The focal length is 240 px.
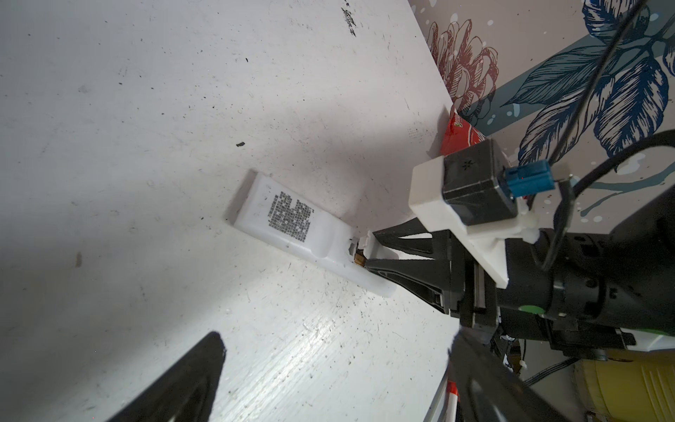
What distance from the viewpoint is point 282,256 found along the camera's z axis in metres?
0.212

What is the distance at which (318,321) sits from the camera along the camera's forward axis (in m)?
0.215

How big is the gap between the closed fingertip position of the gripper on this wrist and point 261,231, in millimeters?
117

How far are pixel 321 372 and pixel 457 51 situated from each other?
69.6 cm

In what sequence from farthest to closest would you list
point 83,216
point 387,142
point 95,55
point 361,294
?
point 387,142 > point 361,294 > point 95,55 > point 83,216

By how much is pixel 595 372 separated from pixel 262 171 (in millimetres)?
809

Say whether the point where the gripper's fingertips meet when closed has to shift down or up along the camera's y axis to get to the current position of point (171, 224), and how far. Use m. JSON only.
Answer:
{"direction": "up", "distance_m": 0.038}

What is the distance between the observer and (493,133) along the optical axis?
59.2 centimetres

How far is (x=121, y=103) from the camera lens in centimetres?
16.9

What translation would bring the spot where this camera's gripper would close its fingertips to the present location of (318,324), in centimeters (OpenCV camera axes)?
(-1.5, 4.9, 12.1)

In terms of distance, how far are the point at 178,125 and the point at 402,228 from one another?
20.3cm

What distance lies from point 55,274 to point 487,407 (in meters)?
0.210

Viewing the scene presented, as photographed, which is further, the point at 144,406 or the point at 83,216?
the point at 83,216

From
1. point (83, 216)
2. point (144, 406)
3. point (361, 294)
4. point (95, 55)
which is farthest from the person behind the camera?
point (361, 294)

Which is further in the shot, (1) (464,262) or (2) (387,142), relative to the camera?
(2) (387,142)

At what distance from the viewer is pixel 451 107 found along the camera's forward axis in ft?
1.710

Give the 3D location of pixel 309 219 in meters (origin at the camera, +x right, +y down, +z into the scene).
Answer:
(-0.024, 0.012, 0.215)

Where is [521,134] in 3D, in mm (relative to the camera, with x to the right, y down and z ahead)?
(433, -155, 555)

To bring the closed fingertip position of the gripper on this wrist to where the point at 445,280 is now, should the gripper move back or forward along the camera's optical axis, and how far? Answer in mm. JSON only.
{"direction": "forward", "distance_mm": 75}

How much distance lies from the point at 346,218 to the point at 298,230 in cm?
7.6

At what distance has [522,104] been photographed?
53.5 cm

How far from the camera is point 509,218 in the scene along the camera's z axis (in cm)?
11.8

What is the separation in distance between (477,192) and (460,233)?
33 mm

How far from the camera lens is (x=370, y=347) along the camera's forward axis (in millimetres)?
243

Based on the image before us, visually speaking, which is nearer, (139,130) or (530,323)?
(139,130)

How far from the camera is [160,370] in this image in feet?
0.475

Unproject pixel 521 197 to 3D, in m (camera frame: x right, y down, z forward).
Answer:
(0.093, -0.004, 0.119)
